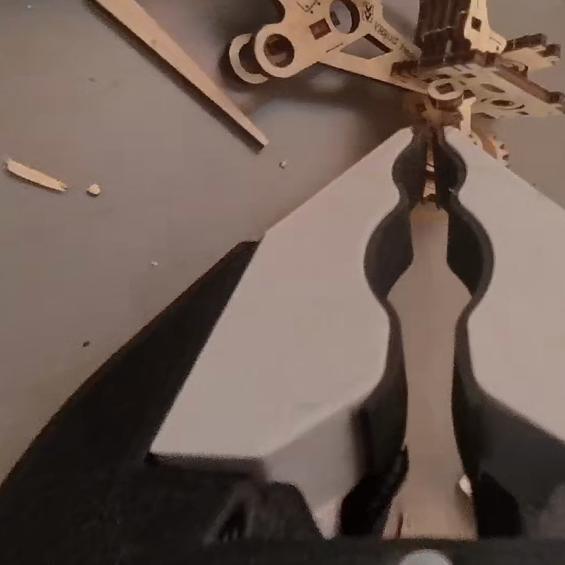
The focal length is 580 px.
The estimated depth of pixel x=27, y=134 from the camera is 14 cm.
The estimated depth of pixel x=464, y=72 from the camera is 14 cm.
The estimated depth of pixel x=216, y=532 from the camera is 7 cm.
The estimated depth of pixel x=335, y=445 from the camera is 7 cm.
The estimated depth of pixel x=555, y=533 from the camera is 6 cm.
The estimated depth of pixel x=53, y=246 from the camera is 14 cm.
